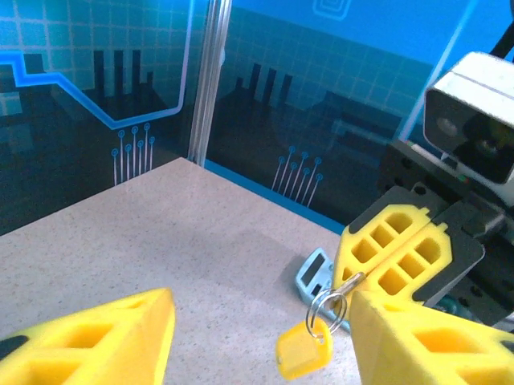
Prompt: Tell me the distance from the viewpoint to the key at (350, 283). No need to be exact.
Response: The picture puts the key at (350, 283) at a depth of 6 in.

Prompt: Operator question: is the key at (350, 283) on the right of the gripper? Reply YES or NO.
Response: YES

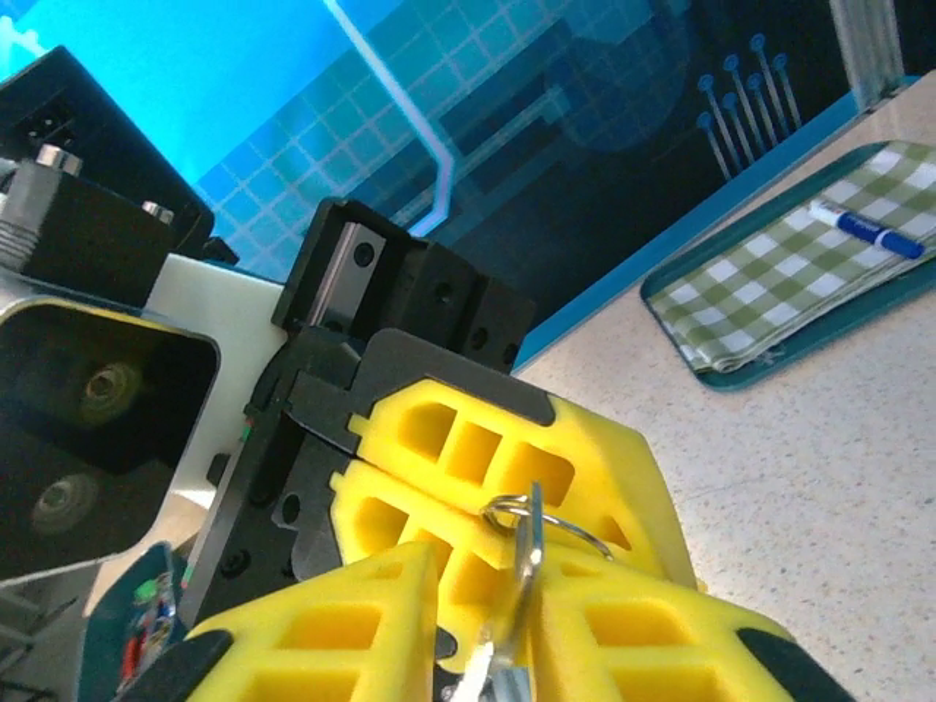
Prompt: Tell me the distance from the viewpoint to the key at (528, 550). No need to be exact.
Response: The picture puts the key at (528, 550) at a depth of 3 in.

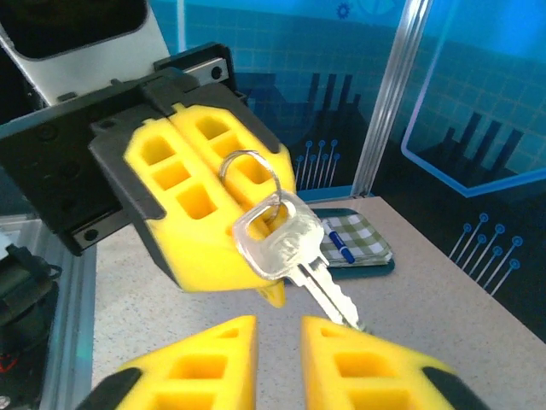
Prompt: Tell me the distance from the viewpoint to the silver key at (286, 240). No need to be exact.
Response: The picture puts the silver key at (286, 240) at a depth of 4 in.

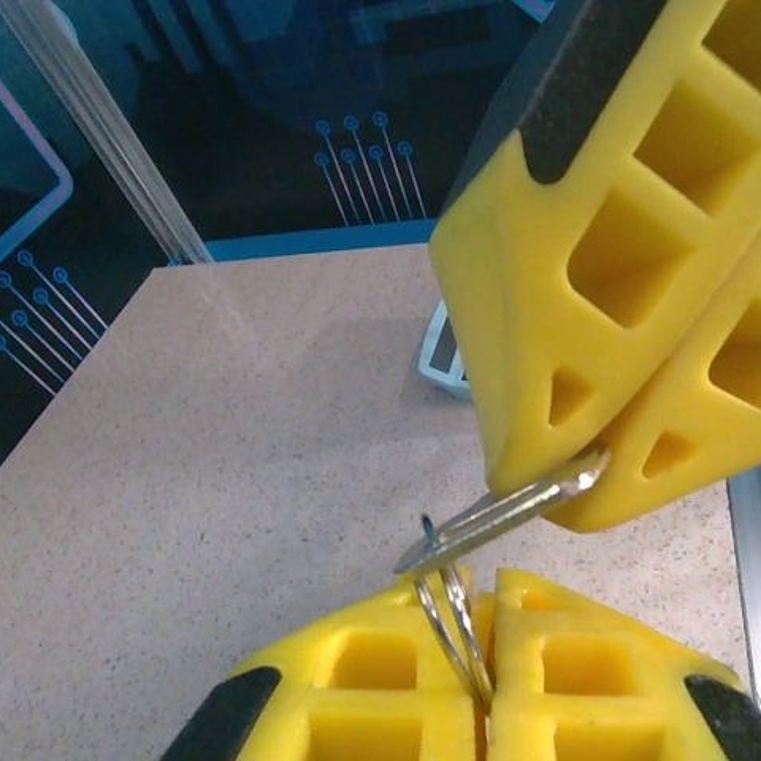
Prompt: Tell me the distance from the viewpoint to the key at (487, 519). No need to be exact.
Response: The picture puts the key at (487, 519) at a depth of 3 in.

